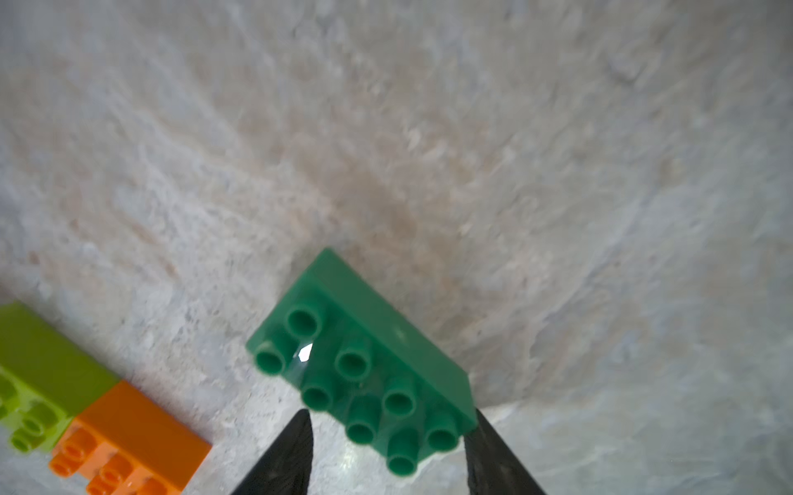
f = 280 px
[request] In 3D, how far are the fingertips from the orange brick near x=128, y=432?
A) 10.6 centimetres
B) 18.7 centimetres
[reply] A)
